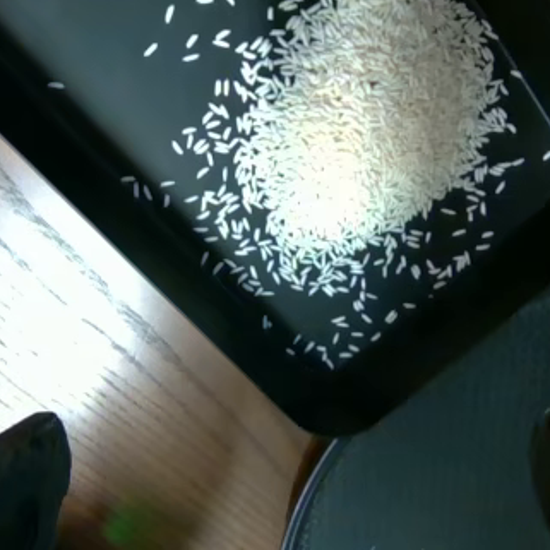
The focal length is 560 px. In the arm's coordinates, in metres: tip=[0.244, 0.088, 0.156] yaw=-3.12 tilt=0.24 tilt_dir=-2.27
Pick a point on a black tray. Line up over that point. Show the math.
Black tray: at (21, 9)
Going straight down, the gripper lands at: (243, 217)
Error right in the picture: about -0.086 m
Error up in the picture: about 0.087 m
Picture right, in the arm's axes = (cos(yaw), sin(yaw)) = (cos(-3.12), sin(-3.12)) = (-1.000, -0.022)
Picture up, in the arm's axes = (-sin(yaw), cos(yaw)) = (0.022, -1.000)
Move = error right * picture right + error up * picture up = -0.086 * (-1.000, -0.022) + 0.087 * (0.022, -1.000) = (0.088, -0.085) m
New position = tip + move = (0.244, 0.088) + (0.088, -0.085) = (0.332, 0.003) m
Distance to move = sqrt(0.088^2 + (-0.085)^2) = 0.122 m
Lined up before the move (within 0.02 m)? 0.122 >= 0.02, so no
